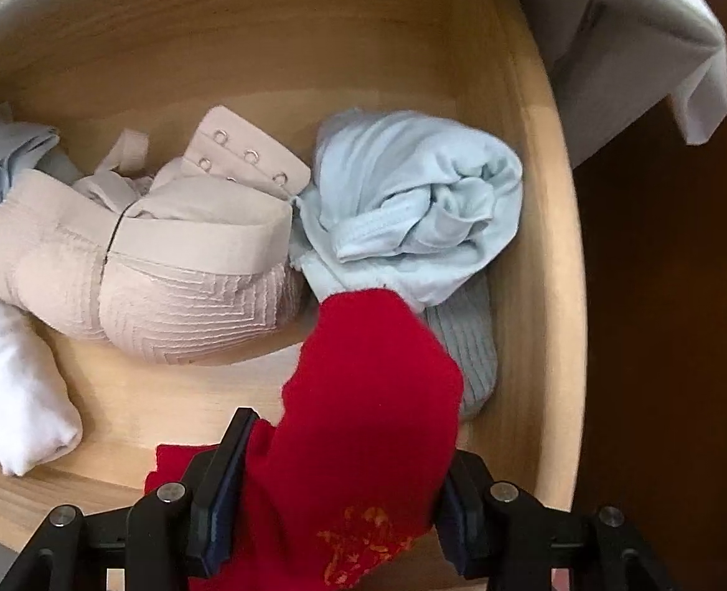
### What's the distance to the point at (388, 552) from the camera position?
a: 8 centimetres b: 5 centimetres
a: 8 centimetres

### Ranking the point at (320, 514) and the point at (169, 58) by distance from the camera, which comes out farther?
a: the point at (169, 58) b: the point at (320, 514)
a: the point at (169, 58)

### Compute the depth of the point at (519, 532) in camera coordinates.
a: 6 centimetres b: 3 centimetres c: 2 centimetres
a: 6 centimetres

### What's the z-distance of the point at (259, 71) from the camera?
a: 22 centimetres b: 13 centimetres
a: 22 centimetres

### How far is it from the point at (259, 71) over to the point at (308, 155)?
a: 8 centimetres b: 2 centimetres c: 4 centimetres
a: 8 centimetres

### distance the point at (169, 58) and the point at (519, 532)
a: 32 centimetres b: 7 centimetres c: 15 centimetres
a: 32 centimetres

